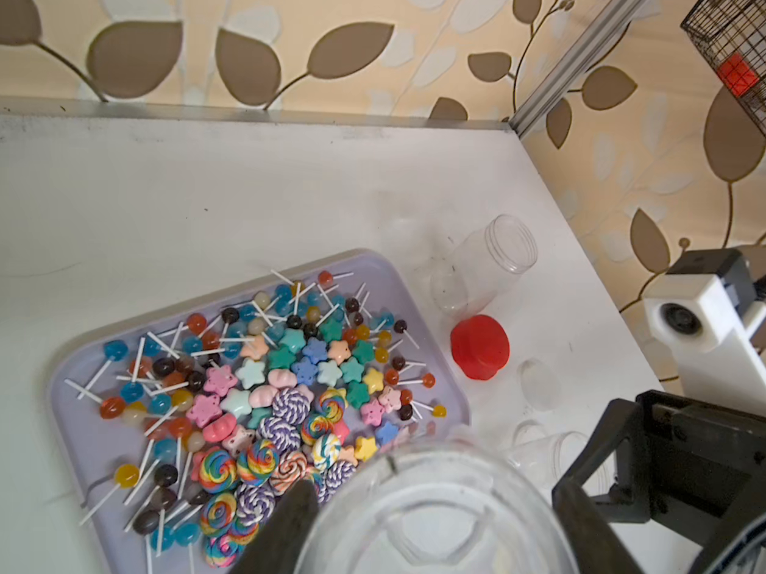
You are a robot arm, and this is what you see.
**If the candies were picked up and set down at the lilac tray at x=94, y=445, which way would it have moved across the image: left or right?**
left

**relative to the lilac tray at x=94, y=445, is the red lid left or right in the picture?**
right

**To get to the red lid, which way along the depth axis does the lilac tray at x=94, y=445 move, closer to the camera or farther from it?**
farther

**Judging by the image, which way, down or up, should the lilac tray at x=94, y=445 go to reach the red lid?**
up

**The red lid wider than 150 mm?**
no

